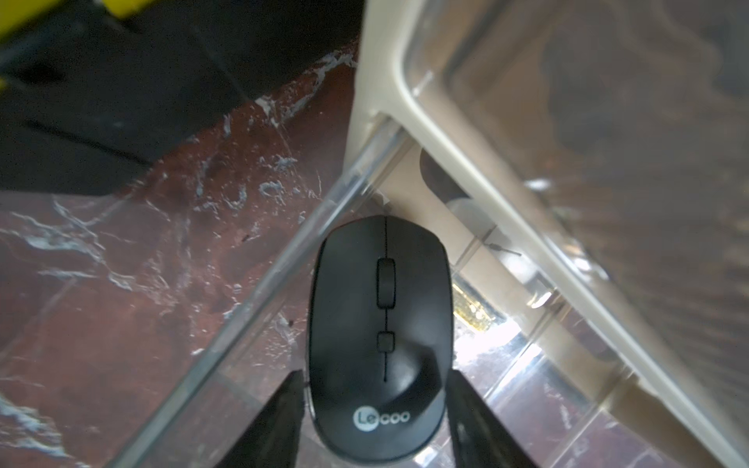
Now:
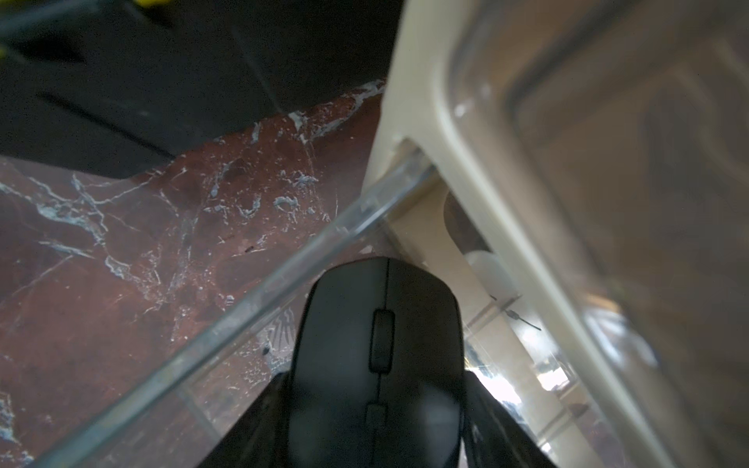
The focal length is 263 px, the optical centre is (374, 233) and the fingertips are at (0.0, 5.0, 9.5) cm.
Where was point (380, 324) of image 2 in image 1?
[383, 270]
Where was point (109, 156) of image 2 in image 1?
[89, 175]
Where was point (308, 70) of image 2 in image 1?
[270, 54]
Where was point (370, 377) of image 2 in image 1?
[378, 314]
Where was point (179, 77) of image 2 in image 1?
[149, 83]
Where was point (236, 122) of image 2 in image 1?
[207, 118]
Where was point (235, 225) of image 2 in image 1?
[227, 218]
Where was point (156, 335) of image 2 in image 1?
[175, 334]
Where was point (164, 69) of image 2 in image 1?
[136, 78]
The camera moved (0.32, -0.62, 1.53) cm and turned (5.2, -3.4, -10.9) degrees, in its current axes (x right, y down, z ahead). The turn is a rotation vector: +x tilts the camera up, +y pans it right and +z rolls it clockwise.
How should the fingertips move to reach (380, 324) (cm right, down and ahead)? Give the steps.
Same point in image 1: (383, 270)
Lens distortion: small, but non-square pixels can throw off triangulation
Depth by eye ~ 8.7 cm
Right of the camera ~ 0.2 cm
Down from the camera ~ 2.8 cm
Offset = (right, down, depth) - fingertips = (0.2, 2.8, 8.7) - (0.0, 5.0, 9.5) = (0.2, -2.2, -0.8) cm
Between the fingers? no
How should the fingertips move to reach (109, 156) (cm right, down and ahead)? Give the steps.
Same point in image 1: (89, 175)
Lens distortion: small
Corrected for the turn = (89, 175) rotated by (-5.2, 3.4, 10.9) degrees = (139, 155)
Disparity in x = 139 - 109 = 30 px
Pixels from centre = 139 - 374 = -235 px
Depth = (focal length * move right - pixels from centre * move ahead) / disparity = (263 * 0.32 - (-235) * 1.53) / 30 = (84.16 - (-359.55)) / 30 = 443.71 / 30 = 14.8 cm
Right of the camera ~ -15.0 cm
Down from the camera ~ -4.0 cm
Offset = (right, down, depth) - fingertips = (-15.0, -4.0, 14.8) - (0.0, 5.0, 9.5) = (-15.0, -9.0, 5.3) cm
Between the fingers? no
